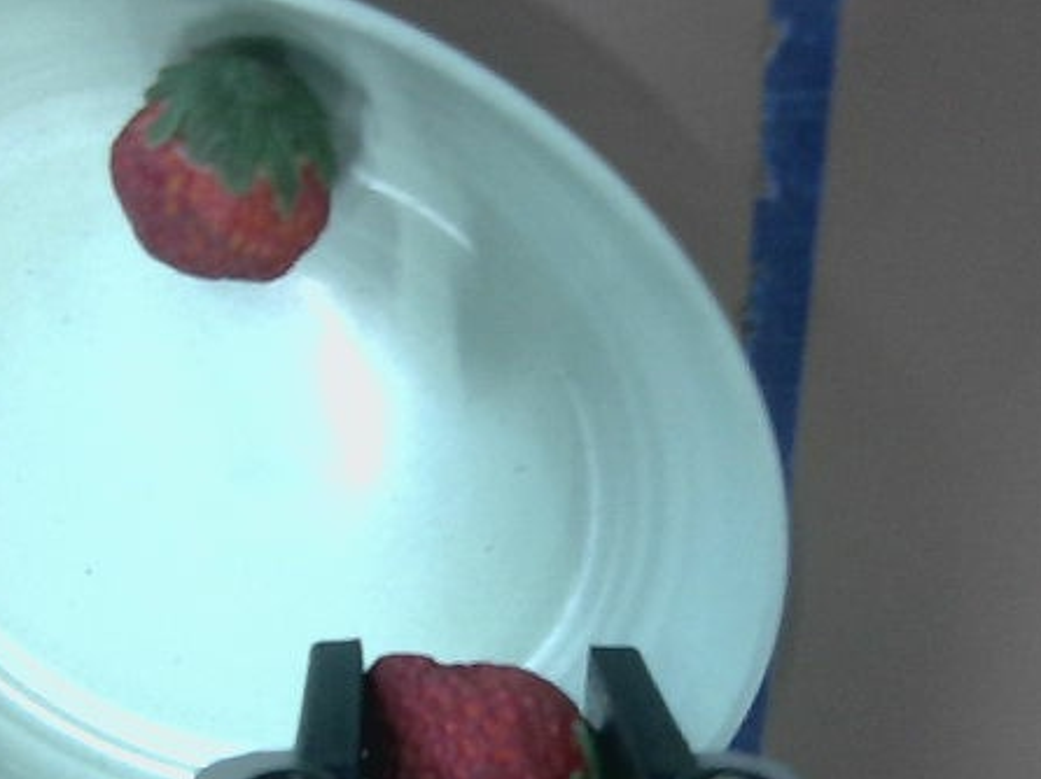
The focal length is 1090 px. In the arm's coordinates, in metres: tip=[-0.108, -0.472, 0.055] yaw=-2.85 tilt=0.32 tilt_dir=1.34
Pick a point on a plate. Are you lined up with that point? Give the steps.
Plate: pixel (38, 497)
Going straight down, the gripper lands at: (480, 706)
Gap right in the picture ≈ -0.093 m
Gap up in the picture ≈ 0.001 m
Picture right, in the arm's axes = (cos(yaw), sin(yaw)) = (cos(-2.85), sin(-2.85)) = (-0.958, -0.287)
Picture up, in the arm's axes = (-sin(yaw), cos(yaw)) = (0.287, -0.958)
Move = gap right × picture right + gap up × picture up = -0.093 × (-0.958, -0.287) + 0.001 × (0.287, -0.958) = (0.089, 0.026) m
Target = tip + move = (-0.108, -0.472) + (0.089, 0.026) = (-0.019, -0.446) m
Distance to move = √(0.089² + 0.026²) = 0.093 m
Lined up (within 0.02 m)? 0.093 ≥ 0.02, so no
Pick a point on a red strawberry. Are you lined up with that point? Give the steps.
Red strawberry: pixel (479, 754)
Going straight down, the gripper lands at: (480, 706)
Gap right in the picture ≈ 0.002 m
Gap up in the picture ≈ 0.011 m (as if seen from straight overhead; perspective puts the point's pixel below the landing spot)
Picture right, in the arm's axes = (cos(yaw), sin(yaw)) = (cos(-2.85), sin(-2.85)) = (-0.958, -0.287)
Picture up, in the arm's axes = (-sin(yaw), cos(yaw)) = (0.287, -0.958)
Move = gap right × picture right + gap up × picture up = 0.002 × (-0.958, -0.287) + 0.011 × (0.287, -0.958) = (0.001, -0.011) m
Target = tip + move = (-0.108, -0.472) + (0.001, -0.011) = (-0.107, -0.483) m
Distance to move = √(0.001² + (-0.011)²) = 0.011 m
Lined up (within 0.02 m)? 0.011 < 0.02, so yes
